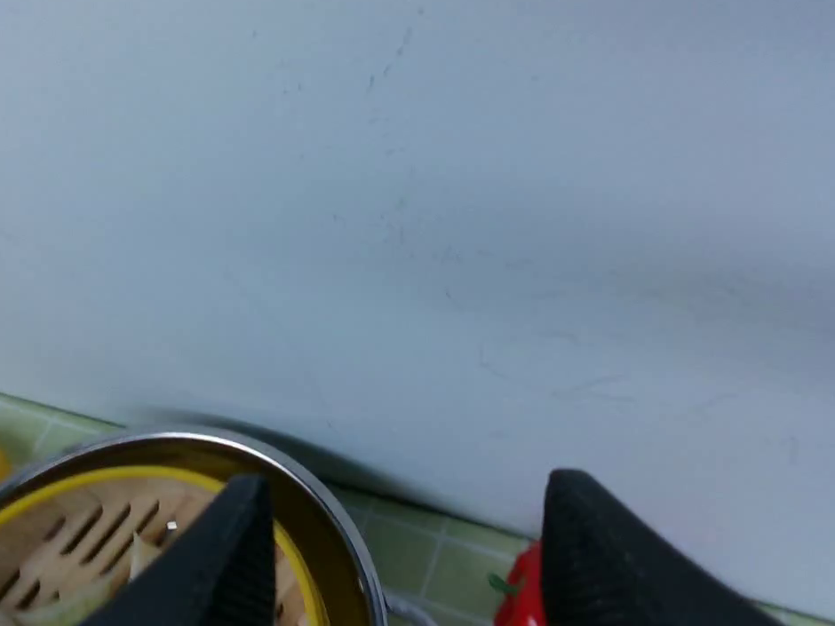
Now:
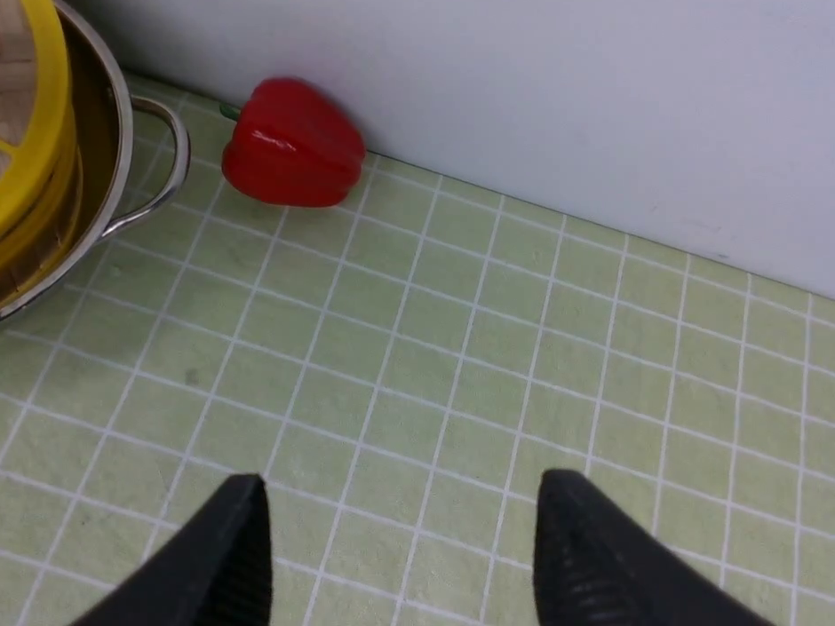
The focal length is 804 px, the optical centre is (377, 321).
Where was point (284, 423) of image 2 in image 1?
out of view
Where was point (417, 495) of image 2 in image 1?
out of view
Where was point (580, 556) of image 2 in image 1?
on the gripper
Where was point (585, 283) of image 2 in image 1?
out of view
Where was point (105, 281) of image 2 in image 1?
out of view
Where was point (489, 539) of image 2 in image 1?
out of view
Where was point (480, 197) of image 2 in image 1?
out of view
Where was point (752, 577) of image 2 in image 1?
out of view
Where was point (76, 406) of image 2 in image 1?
out of view
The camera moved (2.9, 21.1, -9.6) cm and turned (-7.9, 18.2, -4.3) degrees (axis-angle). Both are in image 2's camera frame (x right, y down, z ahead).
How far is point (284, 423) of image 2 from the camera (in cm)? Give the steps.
Match in image 1: out of view, so can't triangulate
Estimated depth: about 49.6 cm
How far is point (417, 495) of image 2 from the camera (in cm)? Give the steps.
Match in image 1: out of view, so can't triangulate
Estimated depth: about 49.1 cm
